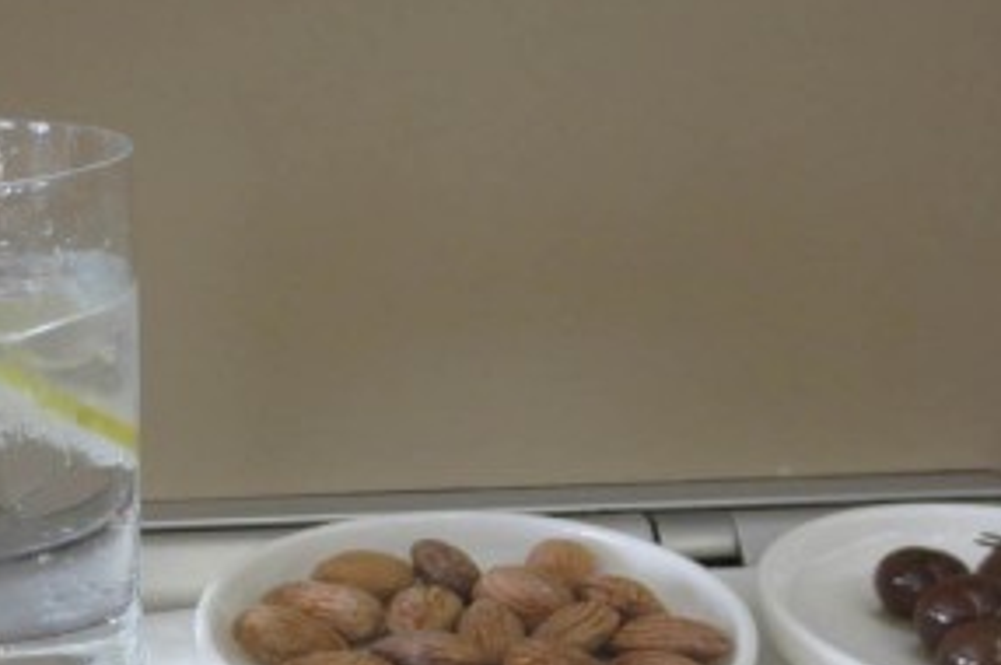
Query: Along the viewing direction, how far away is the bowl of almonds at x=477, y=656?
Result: Looks like 33.4 centimetres.
